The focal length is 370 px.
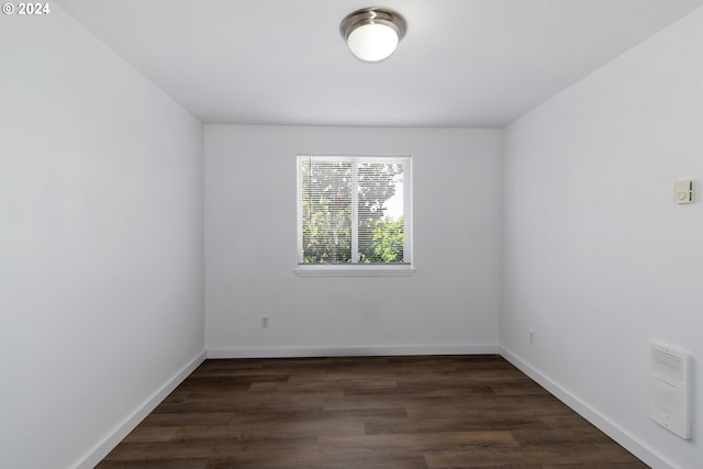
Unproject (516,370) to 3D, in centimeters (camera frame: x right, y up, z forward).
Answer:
(157, -129, 348)

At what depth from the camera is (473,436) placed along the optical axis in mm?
2352

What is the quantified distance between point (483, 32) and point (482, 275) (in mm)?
2566

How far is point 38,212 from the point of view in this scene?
5.49 feet

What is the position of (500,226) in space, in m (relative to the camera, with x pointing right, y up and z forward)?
(1.61, 0.08, 3.95)

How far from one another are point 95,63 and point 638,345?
354cm

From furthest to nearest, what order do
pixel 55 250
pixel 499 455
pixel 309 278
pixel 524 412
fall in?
1. pixel 309 278
2. pixel 524 412
3. pixel 499 455
4. pixel 55 250

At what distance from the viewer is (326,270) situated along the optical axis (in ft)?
12.6

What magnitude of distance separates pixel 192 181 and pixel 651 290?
359 centimetres

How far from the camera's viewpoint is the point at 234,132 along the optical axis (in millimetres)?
3781

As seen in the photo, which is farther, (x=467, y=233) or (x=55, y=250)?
(x=467, y=233)

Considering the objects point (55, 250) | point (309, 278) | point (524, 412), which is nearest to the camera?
point (55, 250)

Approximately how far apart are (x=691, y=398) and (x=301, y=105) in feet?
10.5

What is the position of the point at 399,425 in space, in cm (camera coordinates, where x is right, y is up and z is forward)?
(32, -129, 247)

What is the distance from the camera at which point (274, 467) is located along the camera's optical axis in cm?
204

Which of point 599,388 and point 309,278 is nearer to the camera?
point 599,388

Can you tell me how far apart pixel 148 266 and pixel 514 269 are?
10.7 feet

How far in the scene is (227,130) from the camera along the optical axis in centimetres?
378

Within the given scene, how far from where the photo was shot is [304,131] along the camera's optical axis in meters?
3.82

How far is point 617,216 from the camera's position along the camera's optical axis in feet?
7.65

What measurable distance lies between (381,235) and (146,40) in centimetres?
269

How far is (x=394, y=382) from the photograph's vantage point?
10.4ft

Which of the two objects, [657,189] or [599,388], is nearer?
[657,189]
